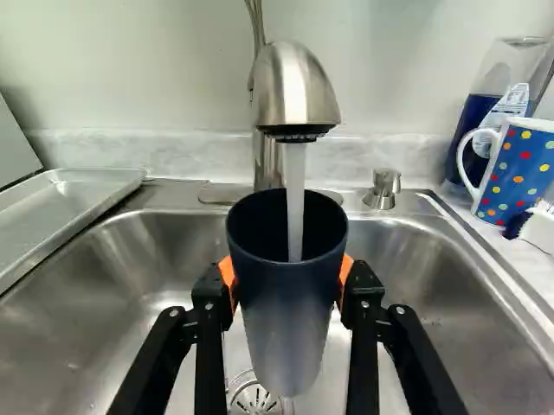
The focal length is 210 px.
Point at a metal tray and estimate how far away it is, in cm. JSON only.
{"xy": [64, 203], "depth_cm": 36.9}
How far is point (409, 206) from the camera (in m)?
0.363
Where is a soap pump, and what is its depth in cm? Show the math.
Location: (381, 188)
Endpoints: (376, 209), (391, 169)
Size in the image = sqrt((391 - 376)^2 + (209 - 169)^2) = 43 px
Real size: about 7.0 cm
Distance = focal length * real size / size in the image = 210 * 7.0 / 43 = 34.2 cm
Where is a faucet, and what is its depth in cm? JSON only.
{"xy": [296, 87], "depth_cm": 10.7}
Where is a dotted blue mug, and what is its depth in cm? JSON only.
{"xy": [518, 172], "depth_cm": 26.6}
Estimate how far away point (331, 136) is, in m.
0.400
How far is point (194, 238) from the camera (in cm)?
37.3
